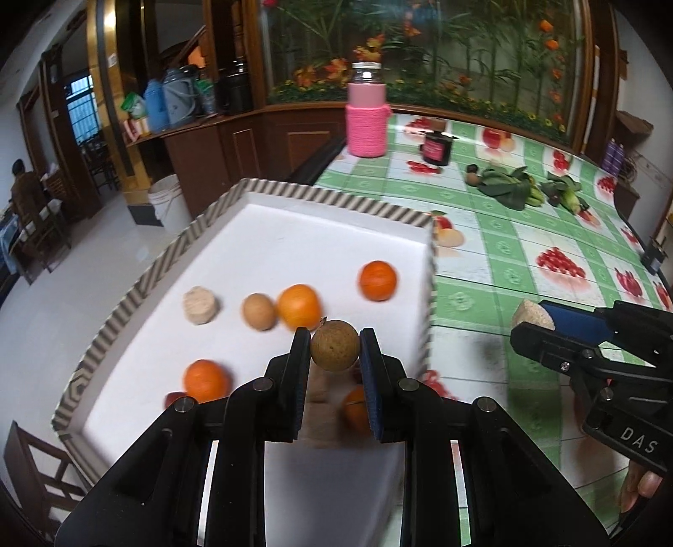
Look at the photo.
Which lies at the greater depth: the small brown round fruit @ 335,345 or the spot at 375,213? spot at 375,213
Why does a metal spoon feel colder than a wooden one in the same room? Metal conducts heat away from your hand faster than wood does.
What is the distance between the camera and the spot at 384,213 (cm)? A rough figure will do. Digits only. 26
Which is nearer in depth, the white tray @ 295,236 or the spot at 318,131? white tray @ 295,236
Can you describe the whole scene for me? A black gripper holds a small round brown item over a white tray with a striped rim, where several orange fruits and other small pieces are lying. The tray is on a table with a green and white fruit-patterned cover, along with a pink bottle, a dark jar and some leafy greens. Behind it are wooden furnishings, a plant-themed panel and, off to the left, a person sitting in a chair.
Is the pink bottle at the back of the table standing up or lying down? standing up
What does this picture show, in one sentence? A black gripper is holding a small round brown item above a white tray of fruit on a patterned table in a room.
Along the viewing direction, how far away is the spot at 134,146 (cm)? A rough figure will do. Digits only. 125
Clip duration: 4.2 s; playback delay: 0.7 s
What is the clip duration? The clip duration is 4.2 s.
